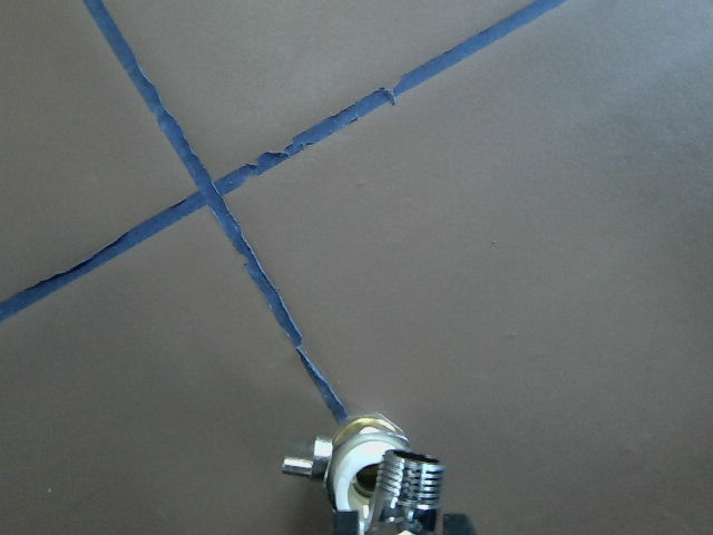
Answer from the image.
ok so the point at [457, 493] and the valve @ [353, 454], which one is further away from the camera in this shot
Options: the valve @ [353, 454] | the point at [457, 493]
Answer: the point at [457, 493]
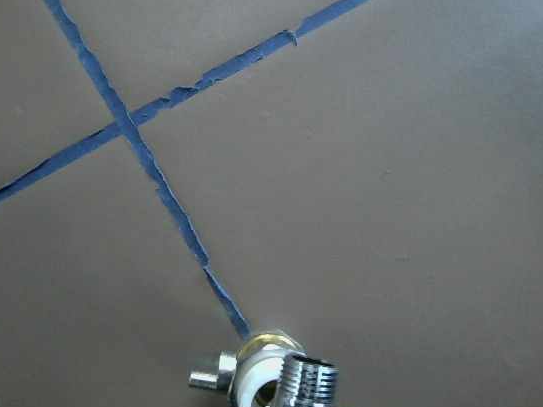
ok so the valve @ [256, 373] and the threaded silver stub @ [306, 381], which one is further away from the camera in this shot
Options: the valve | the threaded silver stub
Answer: the valve
